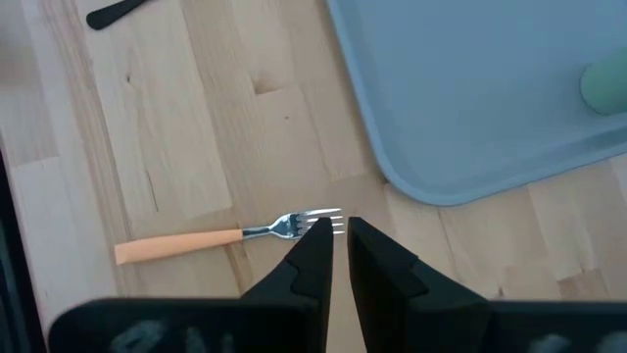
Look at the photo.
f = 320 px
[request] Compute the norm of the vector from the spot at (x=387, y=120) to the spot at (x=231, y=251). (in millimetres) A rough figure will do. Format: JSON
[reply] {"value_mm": 193}
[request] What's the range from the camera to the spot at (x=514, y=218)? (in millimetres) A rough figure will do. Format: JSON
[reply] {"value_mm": 311}
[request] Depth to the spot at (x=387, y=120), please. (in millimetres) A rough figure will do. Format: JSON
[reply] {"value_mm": 309}
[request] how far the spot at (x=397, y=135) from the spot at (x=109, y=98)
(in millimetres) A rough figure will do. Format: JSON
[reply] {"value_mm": 274}
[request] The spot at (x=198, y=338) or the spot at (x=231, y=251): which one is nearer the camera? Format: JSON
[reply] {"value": "spot at (x=198, y=338)"}
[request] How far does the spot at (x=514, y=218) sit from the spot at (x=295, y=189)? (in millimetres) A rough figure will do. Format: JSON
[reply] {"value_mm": 218}
